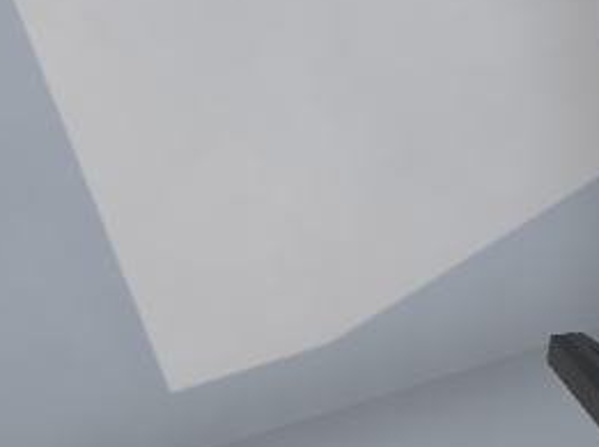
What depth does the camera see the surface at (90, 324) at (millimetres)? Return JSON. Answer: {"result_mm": 280}
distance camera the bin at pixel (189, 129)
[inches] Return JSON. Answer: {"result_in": 10.2}
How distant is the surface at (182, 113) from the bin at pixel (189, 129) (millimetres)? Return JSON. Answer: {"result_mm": 6}
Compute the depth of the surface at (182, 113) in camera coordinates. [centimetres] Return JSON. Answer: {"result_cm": 25.7}
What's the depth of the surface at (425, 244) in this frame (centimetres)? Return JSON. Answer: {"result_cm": 29.1}
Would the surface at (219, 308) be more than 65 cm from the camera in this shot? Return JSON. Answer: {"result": false}
